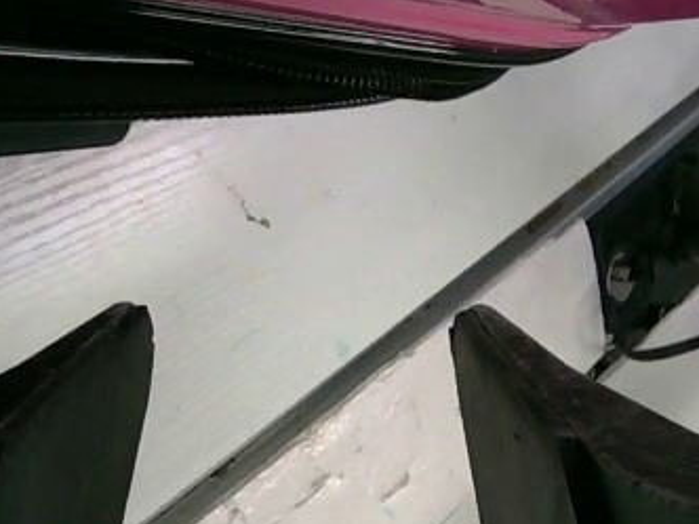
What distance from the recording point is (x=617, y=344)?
1.557 feet

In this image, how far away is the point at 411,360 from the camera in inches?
13.80

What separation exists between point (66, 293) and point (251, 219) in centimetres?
7.1

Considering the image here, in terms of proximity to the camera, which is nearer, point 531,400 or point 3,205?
point 531,400

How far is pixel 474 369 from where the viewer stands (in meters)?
0.144

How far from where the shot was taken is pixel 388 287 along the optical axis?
337 millimetres

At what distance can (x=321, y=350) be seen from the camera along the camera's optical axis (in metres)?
0.314

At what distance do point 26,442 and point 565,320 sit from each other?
37.3 centimetres

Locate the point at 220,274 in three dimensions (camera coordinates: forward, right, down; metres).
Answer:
(0.277, -0.043, 0.004)

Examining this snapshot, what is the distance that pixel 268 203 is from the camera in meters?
0.288

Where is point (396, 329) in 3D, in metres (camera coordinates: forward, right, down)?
(0.344, 0.020, 0.027)

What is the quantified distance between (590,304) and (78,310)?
0.298 meters

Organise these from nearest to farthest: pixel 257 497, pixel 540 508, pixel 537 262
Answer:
pixel 540 508 → pixel 257 497 → pixel 537 262

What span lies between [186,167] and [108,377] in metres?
0.145

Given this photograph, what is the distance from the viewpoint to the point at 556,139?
414 mm

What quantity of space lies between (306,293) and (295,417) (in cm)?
4.7

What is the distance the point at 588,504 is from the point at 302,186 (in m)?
0.227

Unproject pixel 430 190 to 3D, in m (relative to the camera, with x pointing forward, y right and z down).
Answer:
(0.350, 0.035, -0.031)

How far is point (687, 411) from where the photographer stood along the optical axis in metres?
0.564

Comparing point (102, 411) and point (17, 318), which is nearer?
point (102, 411)

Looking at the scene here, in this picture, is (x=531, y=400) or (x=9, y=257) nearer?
(x=531, y=400)

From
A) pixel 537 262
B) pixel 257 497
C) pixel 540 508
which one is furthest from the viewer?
pixel 537 262

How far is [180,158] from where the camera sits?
26.0 centimetres
